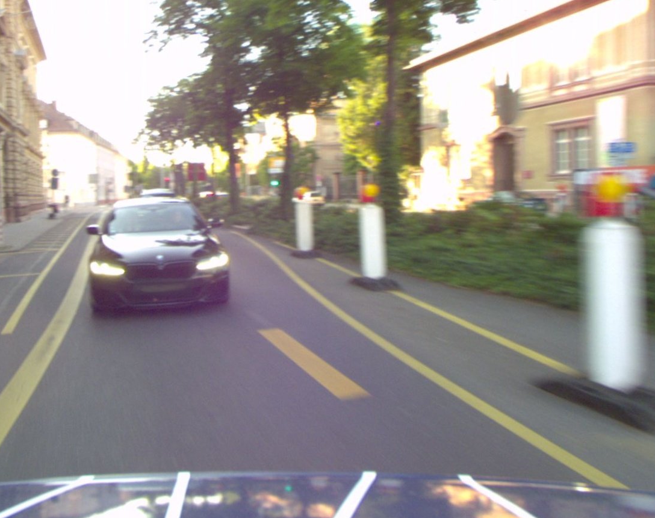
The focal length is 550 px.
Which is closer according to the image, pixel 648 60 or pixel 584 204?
pixel 584 204

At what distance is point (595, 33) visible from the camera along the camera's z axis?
2882 centimetres

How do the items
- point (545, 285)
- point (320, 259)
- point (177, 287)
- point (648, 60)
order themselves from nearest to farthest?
point (177, 287) → point (545, 285) → point (320, 259) → point (648, 60)

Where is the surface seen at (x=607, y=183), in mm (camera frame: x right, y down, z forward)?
(8221, -2485, 19723)

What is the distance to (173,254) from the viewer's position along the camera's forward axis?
640 centimetres

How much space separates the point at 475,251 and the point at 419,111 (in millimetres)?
35091

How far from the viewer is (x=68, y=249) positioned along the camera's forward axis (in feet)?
50.8

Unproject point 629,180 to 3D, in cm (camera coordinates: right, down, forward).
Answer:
(851, -247, 1905)

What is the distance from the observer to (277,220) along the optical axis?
17.7 metres

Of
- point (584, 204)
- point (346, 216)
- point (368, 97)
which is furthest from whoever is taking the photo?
point (368, 97)

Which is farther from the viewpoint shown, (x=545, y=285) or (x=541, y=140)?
(x=541, y=140)

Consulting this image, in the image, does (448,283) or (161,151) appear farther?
(161,151)

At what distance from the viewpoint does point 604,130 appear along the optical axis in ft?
95.4

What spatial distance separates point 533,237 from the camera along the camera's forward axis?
31.7ft

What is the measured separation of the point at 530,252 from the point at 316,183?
176 ft

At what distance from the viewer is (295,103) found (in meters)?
17.3

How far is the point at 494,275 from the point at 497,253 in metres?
1.38

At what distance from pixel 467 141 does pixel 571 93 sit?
8058 mm

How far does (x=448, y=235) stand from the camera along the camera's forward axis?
1098cm

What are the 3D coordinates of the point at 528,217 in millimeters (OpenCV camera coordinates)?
(2972, -723, 9766)

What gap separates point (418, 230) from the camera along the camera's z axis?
37.4 feet

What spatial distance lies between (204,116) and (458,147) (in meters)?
18.9

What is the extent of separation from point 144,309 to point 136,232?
8.64 feet
